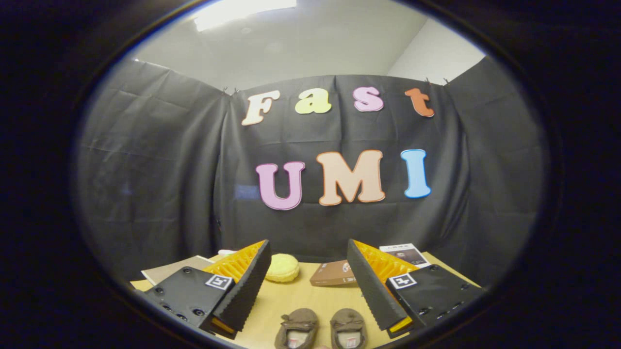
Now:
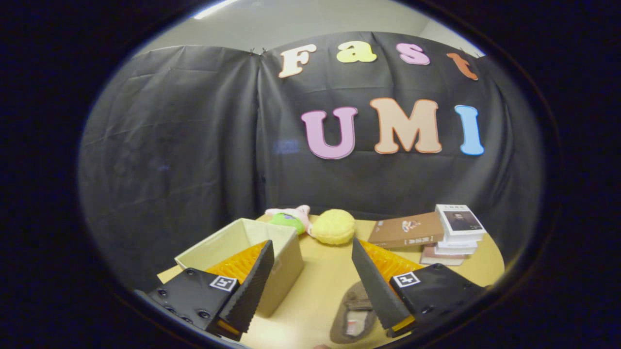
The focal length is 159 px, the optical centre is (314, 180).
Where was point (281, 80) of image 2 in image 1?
[243, 128]
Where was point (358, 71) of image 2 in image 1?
[311, 123]
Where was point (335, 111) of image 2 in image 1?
[285, 165]
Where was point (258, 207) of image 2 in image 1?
[214, 248]
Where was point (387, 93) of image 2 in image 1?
[334, 146]
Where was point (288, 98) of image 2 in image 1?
[247, 147]
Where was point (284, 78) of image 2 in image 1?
[246, 126]
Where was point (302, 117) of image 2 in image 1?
[257, 169]
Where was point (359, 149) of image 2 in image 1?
[305, 201]
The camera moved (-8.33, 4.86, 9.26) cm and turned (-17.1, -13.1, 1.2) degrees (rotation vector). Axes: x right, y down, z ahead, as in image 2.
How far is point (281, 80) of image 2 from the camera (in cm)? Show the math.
In image 1: (243, 128)
Lens distortion: too large to triangulate
Depth by eye: about 88.6 cm
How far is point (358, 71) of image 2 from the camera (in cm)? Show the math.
In image 1: (311, 123)
Lens distortion: too large to triangulate
Depth by eye: about 67.5 cm
